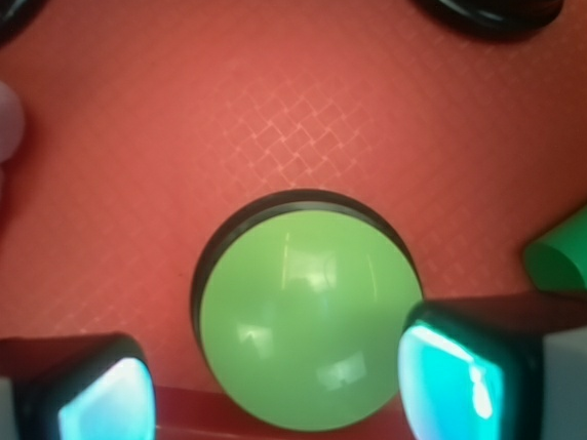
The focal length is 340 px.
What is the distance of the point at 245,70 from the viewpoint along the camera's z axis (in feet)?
0.450

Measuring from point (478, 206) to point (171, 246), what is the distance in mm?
126

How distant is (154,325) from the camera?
0.438 ft

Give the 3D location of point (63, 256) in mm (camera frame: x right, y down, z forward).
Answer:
(-96, 15, 133)

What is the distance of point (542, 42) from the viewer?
0.468ft

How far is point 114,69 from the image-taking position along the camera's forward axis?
135 millimetres

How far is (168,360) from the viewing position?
0.134 metres

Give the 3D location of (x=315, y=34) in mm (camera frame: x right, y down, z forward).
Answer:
(9, -76, 139)

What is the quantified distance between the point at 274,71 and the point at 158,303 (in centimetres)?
10.5

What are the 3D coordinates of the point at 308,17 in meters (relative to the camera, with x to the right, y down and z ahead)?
(0.006, -0.083, 0.139)

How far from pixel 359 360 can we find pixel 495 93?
12.2 cm

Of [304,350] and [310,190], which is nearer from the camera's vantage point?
[304,350]

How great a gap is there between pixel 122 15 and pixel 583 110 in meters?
0.204

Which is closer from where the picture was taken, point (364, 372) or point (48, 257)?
point (364, 372)

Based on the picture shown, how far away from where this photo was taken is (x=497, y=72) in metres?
0.141

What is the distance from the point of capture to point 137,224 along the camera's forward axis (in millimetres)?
134

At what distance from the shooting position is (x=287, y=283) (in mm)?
104

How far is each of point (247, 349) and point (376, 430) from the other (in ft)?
0.228

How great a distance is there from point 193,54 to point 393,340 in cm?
13.2

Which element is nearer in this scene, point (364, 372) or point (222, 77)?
point (364, 372)

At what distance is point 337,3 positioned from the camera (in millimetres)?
139
